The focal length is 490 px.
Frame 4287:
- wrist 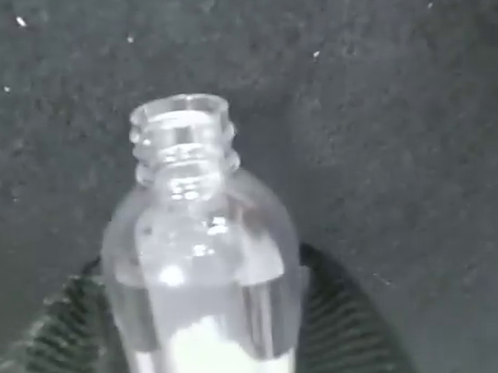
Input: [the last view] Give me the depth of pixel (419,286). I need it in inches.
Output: 5.9 in
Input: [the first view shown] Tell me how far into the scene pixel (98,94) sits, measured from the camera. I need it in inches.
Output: 4.6 in
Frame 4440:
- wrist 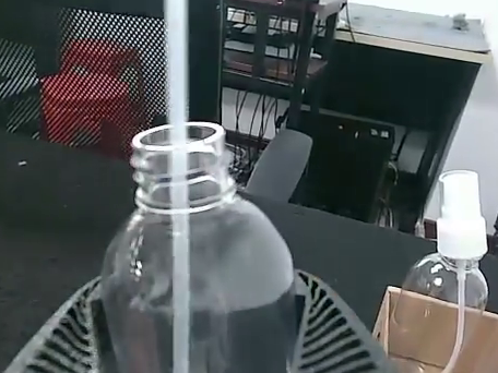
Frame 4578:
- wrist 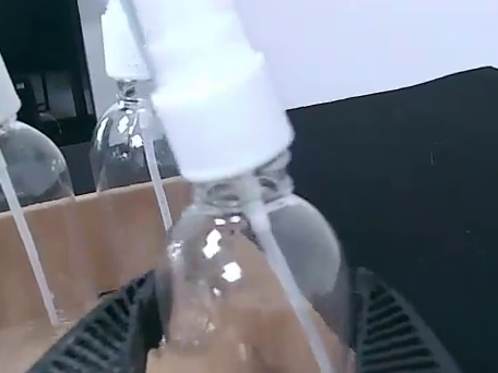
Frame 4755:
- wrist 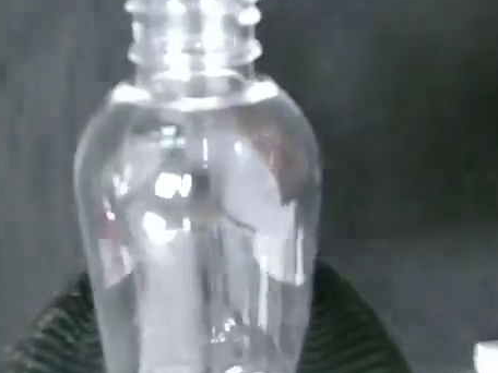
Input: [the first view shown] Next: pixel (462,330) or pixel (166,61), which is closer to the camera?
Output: Pixel (166,61)
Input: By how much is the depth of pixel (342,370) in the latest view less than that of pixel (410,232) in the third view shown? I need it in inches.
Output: 5.8 in
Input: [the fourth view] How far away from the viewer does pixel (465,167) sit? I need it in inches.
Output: 4.4 in
